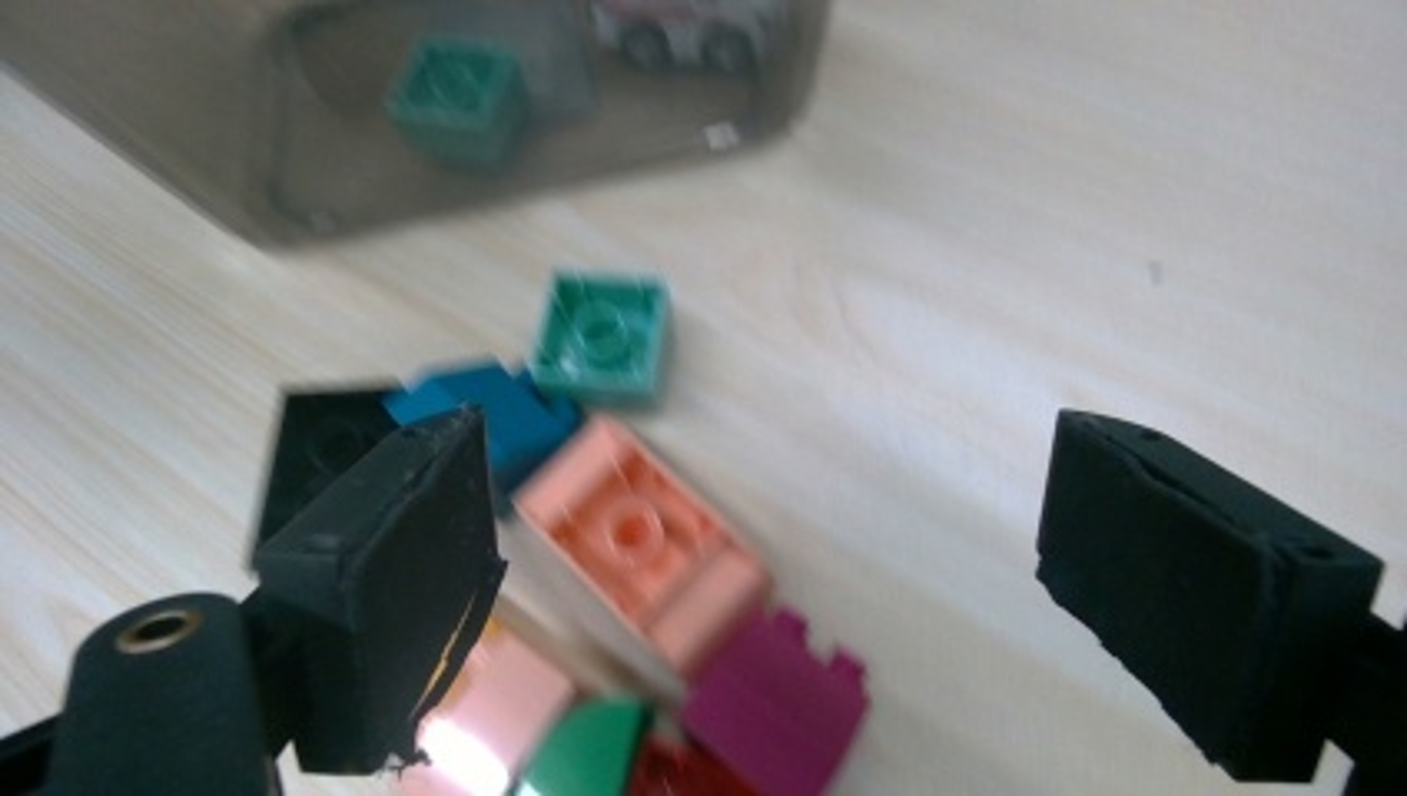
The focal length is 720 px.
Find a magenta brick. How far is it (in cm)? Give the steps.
Pixel: (774, 704)
Edges: (710, 654), (845, 751)
Apparent span = √((845 - 710)² + (751 - 654)²) = 166 px
True span ≈ 3.2 cm
Distance from the camera = focal length × true span / apparent span = 720 × 3.2 / 166 = 13.9 cm
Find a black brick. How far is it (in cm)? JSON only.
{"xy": [316, 439], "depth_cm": 18.3}
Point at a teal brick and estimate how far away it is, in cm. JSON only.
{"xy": [602, 336], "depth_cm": 19.6}
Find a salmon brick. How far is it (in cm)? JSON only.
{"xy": [642, 548], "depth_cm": 16.8}
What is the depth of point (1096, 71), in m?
0.246
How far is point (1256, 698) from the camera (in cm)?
6.4
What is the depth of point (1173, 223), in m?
0.220
